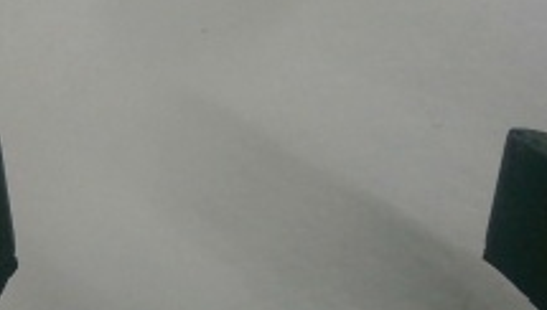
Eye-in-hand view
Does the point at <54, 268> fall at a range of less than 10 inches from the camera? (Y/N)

Y

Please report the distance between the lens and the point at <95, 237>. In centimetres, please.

14.4 centimetres

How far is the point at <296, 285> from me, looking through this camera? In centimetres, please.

13.0 centimetres

